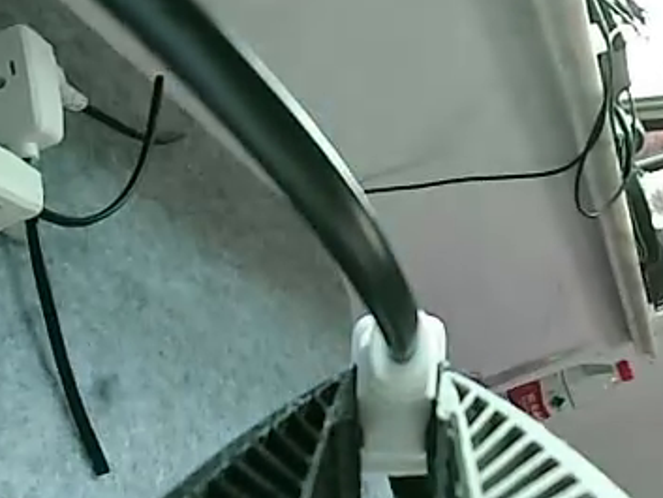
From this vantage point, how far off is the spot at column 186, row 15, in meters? ~0.079 m
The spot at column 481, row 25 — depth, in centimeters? ~55.6 cm
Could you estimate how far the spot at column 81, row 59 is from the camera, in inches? ~18.2 in
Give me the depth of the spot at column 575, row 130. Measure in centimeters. ~69.9 cm
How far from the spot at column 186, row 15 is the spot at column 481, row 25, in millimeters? ~506 mm
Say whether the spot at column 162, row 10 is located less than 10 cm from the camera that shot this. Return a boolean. true
